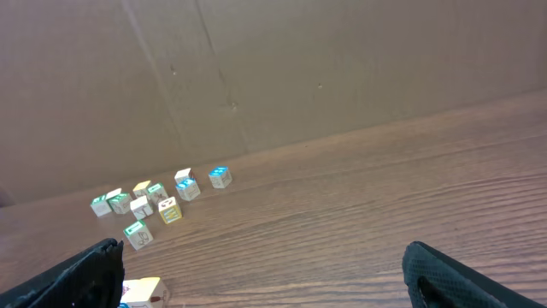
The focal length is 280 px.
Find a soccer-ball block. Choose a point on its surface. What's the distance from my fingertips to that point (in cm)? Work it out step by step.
Where the fingertips would meet: at (270, 254), depth ≈ 9.5 cm
Soccer-ball block: at (138, 233), depth ≈ 43.3 cm
Ahead = object depth − fingertip depth = 43.3 − 9.5 = 33.8 cm
Right of the fingertips ≈ -20.9 cm
Down from the fingertips ≈ 9.3 cm
Straight-line distance = √(ahead² + right² + down²) = √(33.8² + (-20.9)² + 9.3²) = 40.8 cm
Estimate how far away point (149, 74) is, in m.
0.602
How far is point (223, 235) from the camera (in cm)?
41.1
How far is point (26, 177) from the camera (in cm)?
78.6
